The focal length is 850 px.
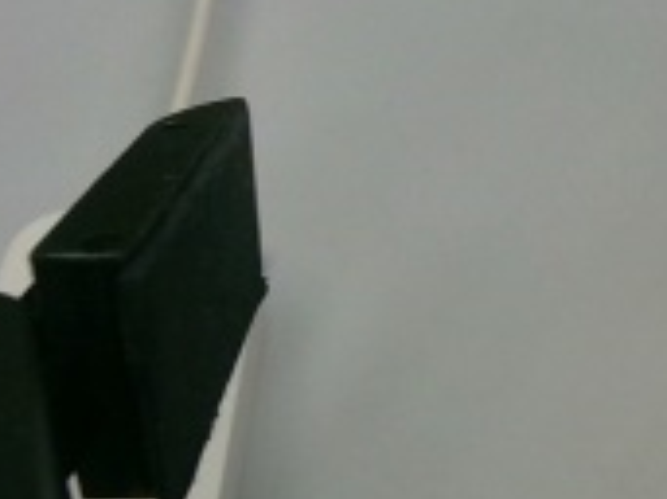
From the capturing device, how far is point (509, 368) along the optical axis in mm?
263

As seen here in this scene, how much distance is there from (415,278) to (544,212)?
0.055 metres

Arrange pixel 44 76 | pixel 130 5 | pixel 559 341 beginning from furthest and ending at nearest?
pixel 130 5
pixel 44 76
pixel 559 341

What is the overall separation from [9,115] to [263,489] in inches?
6.24

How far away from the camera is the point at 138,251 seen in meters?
0.078

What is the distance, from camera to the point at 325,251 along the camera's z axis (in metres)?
0.283

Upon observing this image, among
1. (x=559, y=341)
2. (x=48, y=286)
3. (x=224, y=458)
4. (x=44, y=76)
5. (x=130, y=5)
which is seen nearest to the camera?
(x=48, y=286)

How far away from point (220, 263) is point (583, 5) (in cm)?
30.6

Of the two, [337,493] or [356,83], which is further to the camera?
[356,83]

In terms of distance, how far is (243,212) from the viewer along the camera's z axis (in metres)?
0.102

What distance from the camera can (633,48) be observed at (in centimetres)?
34.1

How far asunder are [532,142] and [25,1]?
0.658ft

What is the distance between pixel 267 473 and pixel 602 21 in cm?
23.5

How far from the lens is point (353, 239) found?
0.938 feet

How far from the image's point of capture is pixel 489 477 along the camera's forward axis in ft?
0.804

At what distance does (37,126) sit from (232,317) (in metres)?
0.228

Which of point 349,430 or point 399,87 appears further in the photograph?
point 399,87

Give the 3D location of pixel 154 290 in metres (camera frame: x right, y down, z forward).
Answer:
(-0.015, 0.004, 0.079)

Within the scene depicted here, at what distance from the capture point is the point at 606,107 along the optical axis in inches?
12.73

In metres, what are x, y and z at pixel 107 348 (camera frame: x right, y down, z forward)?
(-0.019, 0.009, 0.078)

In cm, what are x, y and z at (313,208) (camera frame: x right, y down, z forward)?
(-0.5, -1.4, 29.2)

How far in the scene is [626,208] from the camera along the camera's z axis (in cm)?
29.7

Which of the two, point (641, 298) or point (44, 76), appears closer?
point (641, 298)
